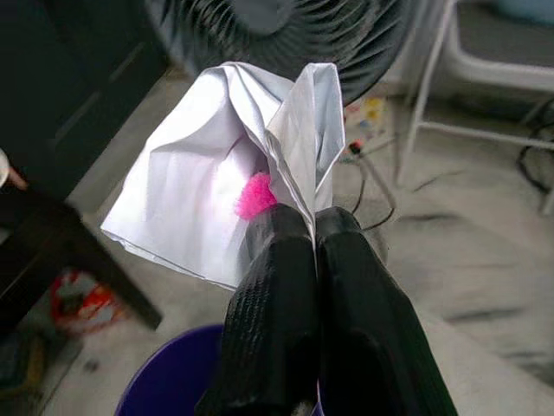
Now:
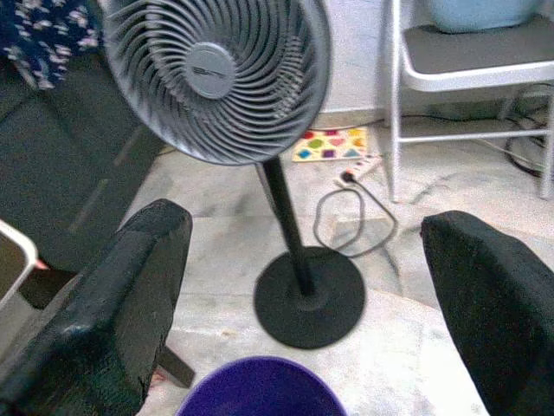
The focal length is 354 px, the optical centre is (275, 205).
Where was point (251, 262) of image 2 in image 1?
hidden
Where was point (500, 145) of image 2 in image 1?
[516, 151]
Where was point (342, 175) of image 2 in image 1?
[350, 145]
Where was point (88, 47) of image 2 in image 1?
out of view
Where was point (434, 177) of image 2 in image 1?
[442, 169]
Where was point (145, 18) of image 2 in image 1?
out of view
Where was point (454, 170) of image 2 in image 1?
[463, 166]
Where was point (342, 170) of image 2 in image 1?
[351, 140]
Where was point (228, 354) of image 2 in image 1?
[199, 304]
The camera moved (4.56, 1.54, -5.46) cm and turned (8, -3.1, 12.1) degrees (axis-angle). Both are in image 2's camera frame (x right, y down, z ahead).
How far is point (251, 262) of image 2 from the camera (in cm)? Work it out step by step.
Match in image 1: hidden, so can't triangulate
Depth by eye: about 102.9 cm
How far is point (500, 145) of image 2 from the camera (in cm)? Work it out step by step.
Match in image 1: (516, 151)
Lens distortion: small
Without the rotation = (516, 151) rotated by (-8, 3.1, -12.1) degrees = (527, 147)
Shift in x = 527 - 500 = 27 px
Pixels from centre = 527 - 275 = 252 px
Depth = (focal length * move right - pixels from centre * move ahead) / shift = (354 * 4.56 - 252 * (-5.46)) / 27 = (1614.24 - (-1375.92)) / 27 = 2990.16 / 27 = 110.7 cm
